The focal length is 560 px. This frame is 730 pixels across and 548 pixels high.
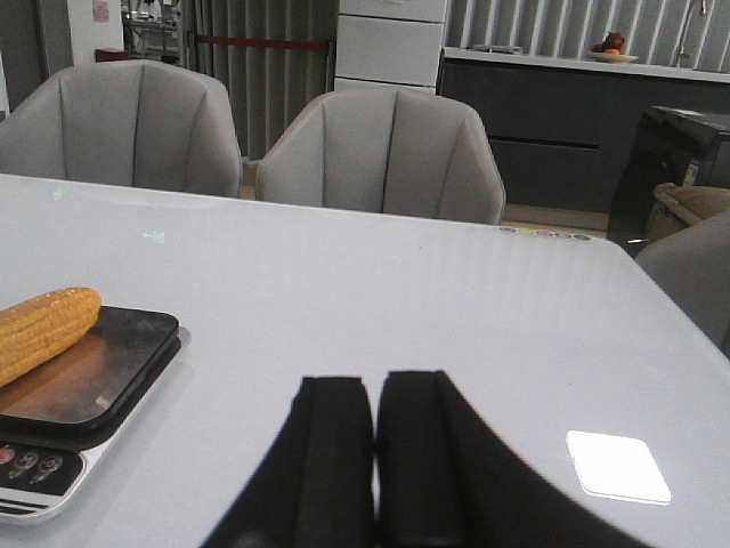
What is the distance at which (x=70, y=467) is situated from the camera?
12.52 inches

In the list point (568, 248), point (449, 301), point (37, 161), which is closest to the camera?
point (449, 301)

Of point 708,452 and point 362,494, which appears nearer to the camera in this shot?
point 362,494

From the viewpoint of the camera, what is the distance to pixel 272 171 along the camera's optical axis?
1.087 m

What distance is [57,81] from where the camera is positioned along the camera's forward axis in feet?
3.726

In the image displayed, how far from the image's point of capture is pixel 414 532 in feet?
0.249

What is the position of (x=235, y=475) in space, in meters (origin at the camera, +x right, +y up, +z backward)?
(-0.079, -0.134, -0.353)

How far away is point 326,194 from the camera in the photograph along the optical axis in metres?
1.155

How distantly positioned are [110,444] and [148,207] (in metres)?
0.537

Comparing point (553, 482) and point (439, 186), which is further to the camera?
point (439, 186)

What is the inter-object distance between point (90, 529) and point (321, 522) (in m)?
0.294

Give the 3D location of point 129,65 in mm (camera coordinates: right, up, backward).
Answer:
(-484, 407, -1182)

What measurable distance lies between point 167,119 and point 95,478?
37.41 inches

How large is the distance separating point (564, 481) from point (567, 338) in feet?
0.674

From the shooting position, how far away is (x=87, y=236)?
0.700 metres

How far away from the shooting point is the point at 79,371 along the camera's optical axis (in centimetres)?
38.0

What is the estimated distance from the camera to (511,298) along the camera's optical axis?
633 mm

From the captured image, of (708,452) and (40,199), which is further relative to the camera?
(40,199)

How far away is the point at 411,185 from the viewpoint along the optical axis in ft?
3.734

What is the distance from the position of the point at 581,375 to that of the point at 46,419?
412 millimetres

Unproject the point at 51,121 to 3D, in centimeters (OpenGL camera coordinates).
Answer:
(-61.4, 27.5, -112.3)

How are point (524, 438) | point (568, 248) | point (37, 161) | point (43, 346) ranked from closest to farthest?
point (43, 346) → point (524, 438) → point (568, 248) → point (37, 161)

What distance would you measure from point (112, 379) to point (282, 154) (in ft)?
2.553
